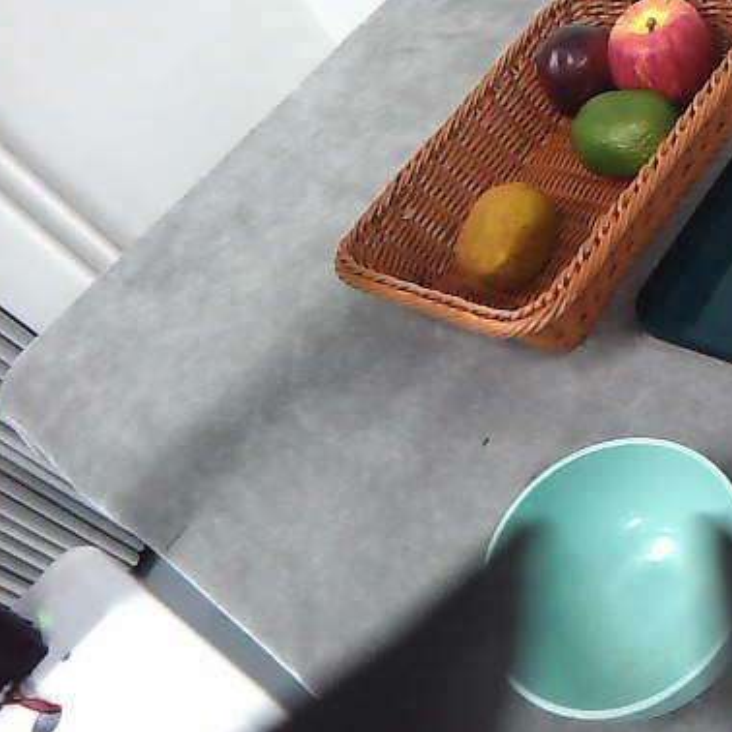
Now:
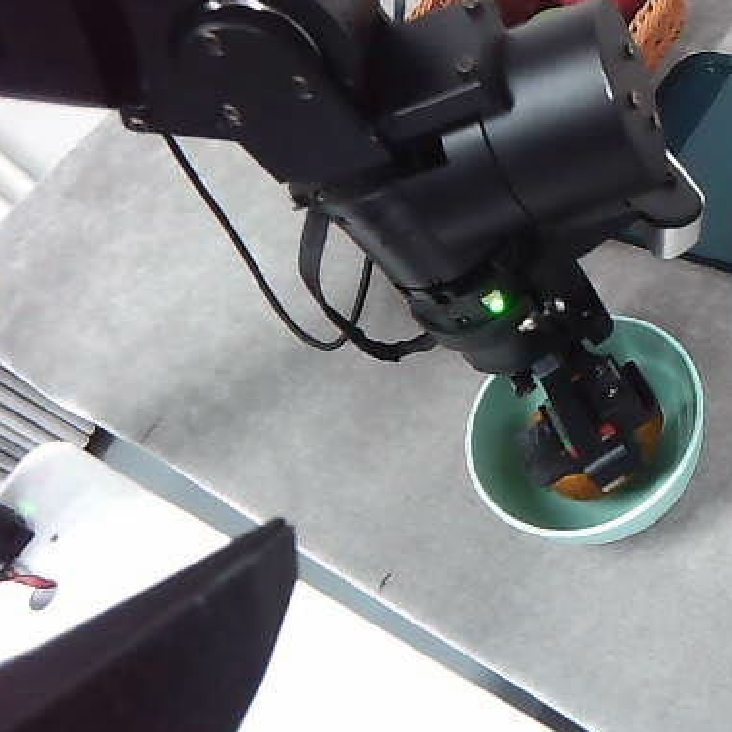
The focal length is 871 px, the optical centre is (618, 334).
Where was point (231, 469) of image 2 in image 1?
[247, 591]
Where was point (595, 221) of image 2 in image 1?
moved
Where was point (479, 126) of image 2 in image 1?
moved
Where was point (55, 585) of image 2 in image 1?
[59, 711]
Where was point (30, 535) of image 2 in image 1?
[43, 652]
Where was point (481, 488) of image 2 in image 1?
hidden
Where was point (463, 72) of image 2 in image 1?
moved
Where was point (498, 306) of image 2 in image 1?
moved
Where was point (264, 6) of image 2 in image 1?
moved
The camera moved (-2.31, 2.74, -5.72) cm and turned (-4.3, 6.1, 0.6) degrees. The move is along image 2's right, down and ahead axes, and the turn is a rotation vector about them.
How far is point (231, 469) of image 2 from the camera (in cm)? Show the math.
Match in image 1: (247, 591)
Lens distortion: small
With the camera's turn undone = (247, 591) rotated by (4.3, -6.1, -0.6) degrees = (143, 537)
Disparity in x = 143 - 231 = -88 px
Pixels from centre = 143 - 618 = -475 px
Depth = (focal length × move right - pixels from centre × move ahead) / disparity = (871 × (-2.31) - (-475) × (-5.72)) / (-88) = (-2012.01 - 2717) / (-88) = -4729.01 / (-88) = 53.7 cm
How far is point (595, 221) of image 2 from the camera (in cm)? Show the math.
Match in image 1: it moved, so can't triangulate
Estimated depth ≈ 31.4 cm
